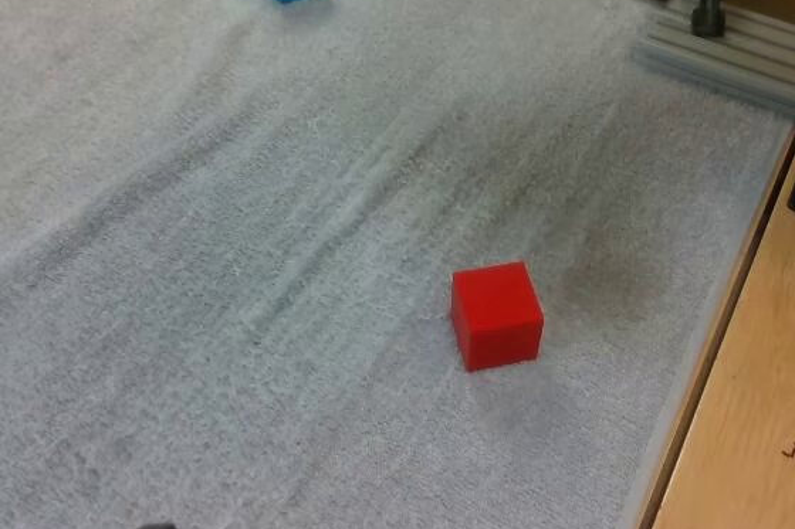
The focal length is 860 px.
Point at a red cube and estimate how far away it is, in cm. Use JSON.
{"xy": [497, 314], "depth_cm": 42.3}
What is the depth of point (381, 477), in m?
0.393
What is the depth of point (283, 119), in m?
0.564
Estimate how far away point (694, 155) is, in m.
0.556
